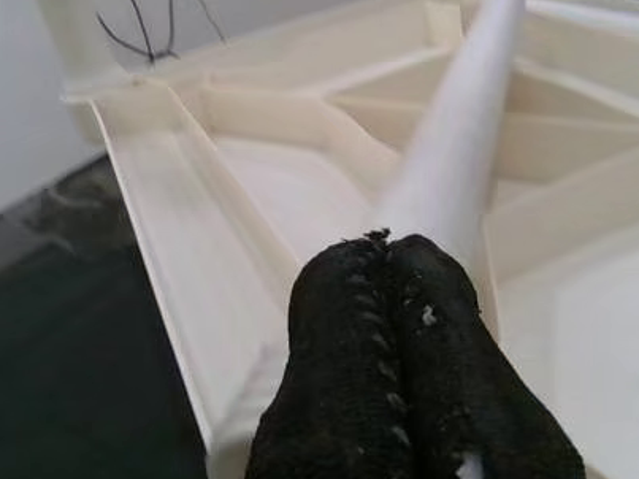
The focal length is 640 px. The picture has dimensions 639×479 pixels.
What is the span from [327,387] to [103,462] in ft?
0.64

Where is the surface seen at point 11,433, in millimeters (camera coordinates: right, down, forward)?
(-121, 76, 249)

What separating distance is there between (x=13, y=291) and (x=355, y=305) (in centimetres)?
31.0

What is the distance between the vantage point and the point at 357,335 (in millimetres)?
69

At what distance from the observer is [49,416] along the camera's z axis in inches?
9.95

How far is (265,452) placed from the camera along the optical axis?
0.199 feet

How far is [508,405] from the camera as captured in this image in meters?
0.06

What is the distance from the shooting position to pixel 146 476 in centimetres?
21.9

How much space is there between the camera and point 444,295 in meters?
0.08

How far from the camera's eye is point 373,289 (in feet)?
0.26

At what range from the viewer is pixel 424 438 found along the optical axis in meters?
0.06

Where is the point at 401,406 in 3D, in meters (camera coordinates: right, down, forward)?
(0.008, 0.017, 0.063)

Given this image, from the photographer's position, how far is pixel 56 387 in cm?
26.6

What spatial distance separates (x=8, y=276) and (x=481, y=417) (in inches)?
13.59

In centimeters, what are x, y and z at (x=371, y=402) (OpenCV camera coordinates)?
(0.5, 1.6, 6.2)
